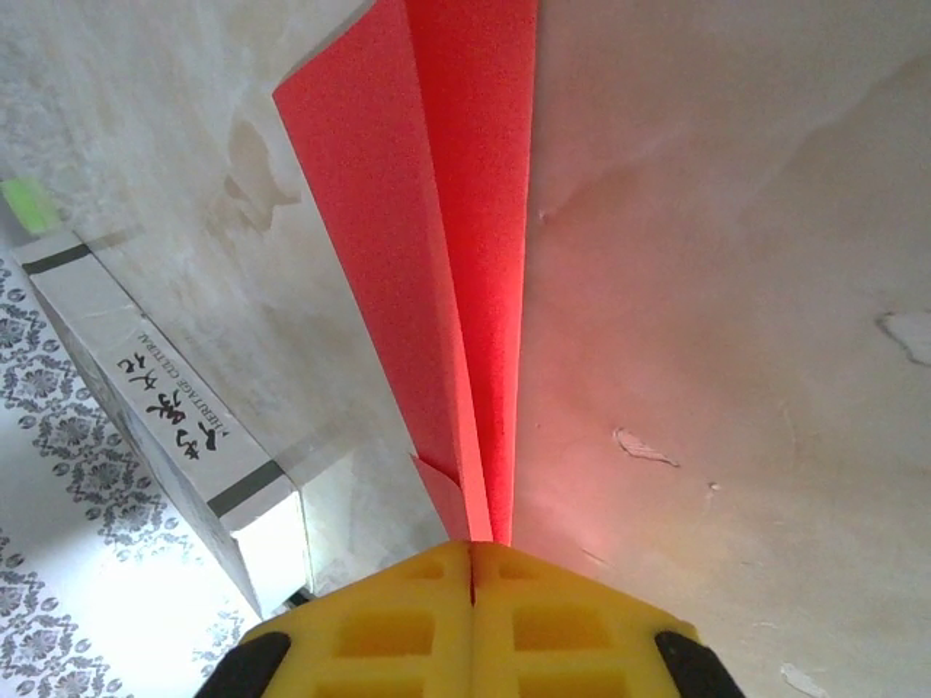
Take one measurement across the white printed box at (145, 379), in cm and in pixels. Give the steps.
Actual size ~ 30.4 cm
Opposite edges: (39, 240), (304, 586)
Size in pixels = sqrt((304 - 39)**2 + (586 - 240)**2) = 436 px
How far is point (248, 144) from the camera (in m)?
0.15
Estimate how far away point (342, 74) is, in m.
0.11
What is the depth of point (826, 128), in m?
0.06
